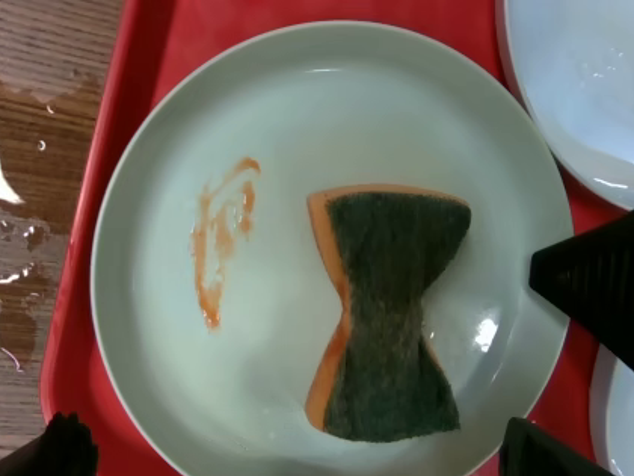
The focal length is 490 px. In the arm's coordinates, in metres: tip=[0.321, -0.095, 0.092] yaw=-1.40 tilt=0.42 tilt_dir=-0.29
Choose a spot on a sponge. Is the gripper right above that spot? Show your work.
Sponge: at (388, 316)
Going straight down, the gripper lands at: (245, 339)
Error right in the picture ≈ 0.044 m
Error up in the picture ≈ 0.015 m
Picture right, in the arm's axes = (cos(yaw), sin(yaw)) = (cos(-1.40), sin(-1.40)) = (0.170, -0.985)
Picture up, in the arm's axes = (-sin(yaw), cos(yaw)) = (0.985, 0.170)
Move = error right × picture right + error up × picture up = 0.044 × (0.170, -0.985) + 0.015 × (0.985, 0.170) = (0.022, -0.041) m
Target = tip + move = (0.321, -0.095) + (0.022, -0.041) = (0.343, -0.136) m
Distance to move = √(0.022² + (-0.041)²) = 0.047 m
Lined up (within 0.02 m)? 0.047 ≥ 0.02, so no
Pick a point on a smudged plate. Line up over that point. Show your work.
Smudged plate: at (266, 377)
Going straight down, the gripper lands at: (245, 339)
Error right in the picture ≈ 0.008 m
Error up in the picture ≈ -0.016 m
Picture right, in the arm's axes = (cos(yaw), sin(yaw)) = (cos(-1.40), sin(-1.40)) = (0.170, -0.985)
Picture up, in the arm's axes = (-sin(yaw), cos(yaw)) = (0.985, 0.170)
Move = error right × picture right + error up × picture up = 0.008 × (0.170, -0.985) + (-0.016) × (0.985, 0.170) = (-0.014, -0.011) m
Target = tip + move = (0.321, -0.095) + (-0.014, -0.011) = (0.307, -0.106) m
Distance to move = √((-0.014)² + (-0.011)²) = 0.018 m
Lined up before moving (within 0.02 m)? 0.018 < 0.02, so yes
